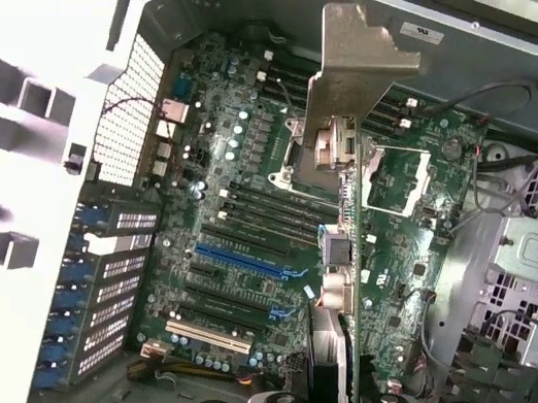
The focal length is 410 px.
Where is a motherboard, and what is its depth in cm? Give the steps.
Position in the image: (237, 268)
Endpoints: (148, 182), (441, 263)
Apparent span = √((441 - 148)² + (263 - 182)²) = 304 px
True span ≈ 30.0 cm
Depth = focal length × true span / apparent span = 410 × 30.0 / 304 = 40.5 cm
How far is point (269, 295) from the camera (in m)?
0.408
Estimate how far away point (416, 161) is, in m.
0.401
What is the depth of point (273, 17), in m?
0.336
